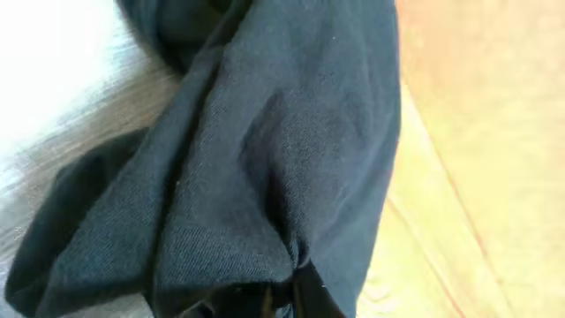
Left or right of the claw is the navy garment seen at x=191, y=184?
Left

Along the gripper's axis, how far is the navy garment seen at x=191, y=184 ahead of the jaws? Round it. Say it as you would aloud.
One centimetre

